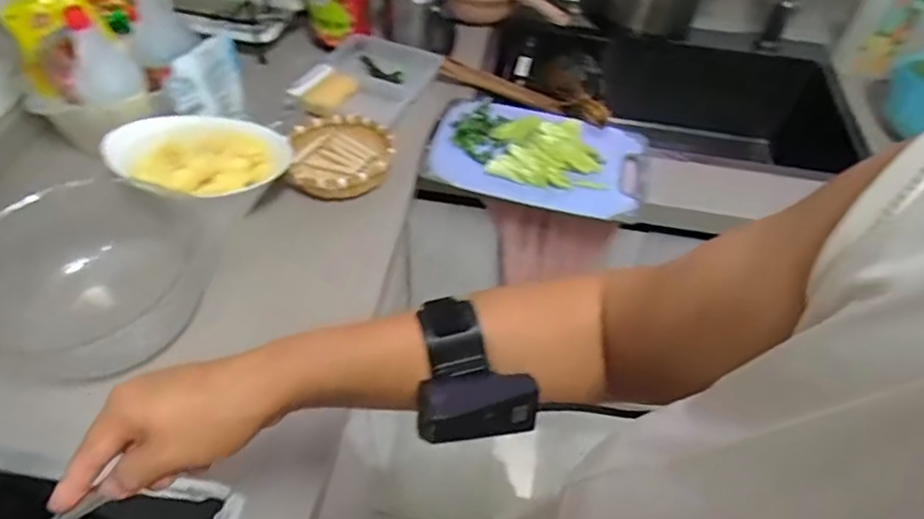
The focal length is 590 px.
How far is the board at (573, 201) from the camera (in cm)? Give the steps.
Opposite edges: (431, 139), (642, 181)
Actual size ~ 33.2 cm
Apparent size = sqrt((642 - 431)**2 + (181 - 139)**2) = 215 px
Depth = focal length * actual size / apparent size = 590 * 33.2 / 215 = 91.1 cm
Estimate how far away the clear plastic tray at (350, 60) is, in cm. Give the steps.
Opposite edges: (287, 93), (443, 57)
Actual size ~ 26.4 cm
Apparent size = sqrt((443 - 287)**2 + (93 - 57)**2) = 160 px
Depth = focal length * actual size / apparent size = 590 * 26.4 / 160 = 97.3 cm
